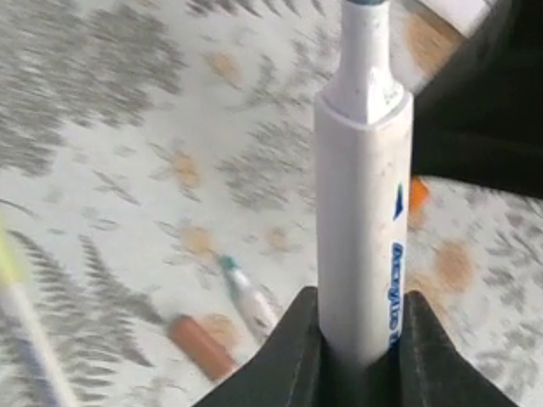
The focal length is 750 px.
| the point at (395, 86) distance from viewpoint (mm) | 91 |
| the point at (442, 278) depth (from camera) (mm) | 418 |
| camera-to-point at (201, 381) distance (mm) | 335 |
| the point at (107, 229) rearward offset from the point at (353, 161) (mm) | 243 |
| camera range to the point at (70, 365) (mm) | 311 |
| measured depth of the point at (95, 6) (mm) | 363 |
